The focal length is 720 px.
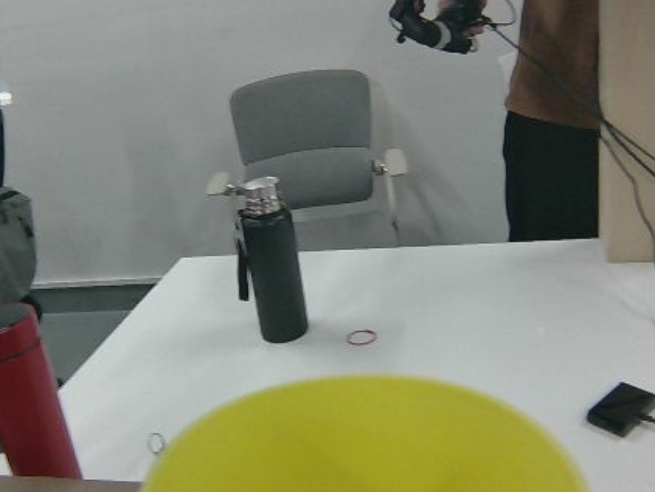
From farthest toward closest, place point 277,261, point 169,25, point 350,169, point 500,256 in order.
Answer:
point 169,25
point 350,169
point 500,256
point 277,261

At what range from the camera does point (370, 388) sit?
7.80 inches

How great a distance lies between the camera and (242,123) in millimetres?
2283

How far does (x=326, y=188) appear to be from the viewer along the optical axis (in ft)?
7.37

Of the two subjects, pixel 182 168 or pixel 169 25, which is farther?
pixel 182 168

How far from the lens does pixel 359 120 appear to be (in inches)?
89.64

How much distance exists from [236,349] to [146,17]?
1.73m

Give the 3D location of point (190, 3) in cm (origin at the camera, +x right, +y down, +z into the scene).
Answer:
(-45.7, -80.6, 234.6)

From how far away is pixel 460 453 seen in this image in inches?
7.34

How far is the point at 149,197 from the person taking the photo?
2.69 m

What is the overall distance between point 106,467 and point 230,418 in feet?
2.27

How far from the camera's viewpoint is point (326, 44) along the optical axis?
2310mm

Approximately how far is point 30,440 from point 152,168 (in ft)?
6.66

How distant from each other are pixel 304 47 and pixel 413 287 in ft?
4.71

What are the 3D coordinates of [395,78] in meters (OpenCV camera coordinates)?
(0.218, -0.542, 2.311)

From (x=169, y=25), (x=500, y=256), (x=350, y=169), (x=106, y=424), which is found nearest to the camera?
(x=106, y=424)

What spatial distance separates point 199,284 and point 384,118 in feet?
4.32

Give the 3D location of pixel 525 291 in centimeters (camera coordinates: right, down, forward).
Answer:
(28.1, 6.3, 104.0)

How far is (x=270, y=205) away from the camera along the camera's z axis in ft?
3.12

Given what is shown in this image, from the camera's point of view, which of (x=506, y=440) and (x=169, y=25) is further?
(x=169, y=25)

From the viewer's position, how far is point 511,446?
17.6cm

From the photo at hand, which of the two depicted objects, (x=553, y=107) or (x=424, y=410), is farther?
(x=553, y=107)

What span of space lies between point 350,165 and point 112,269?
3.858 ft
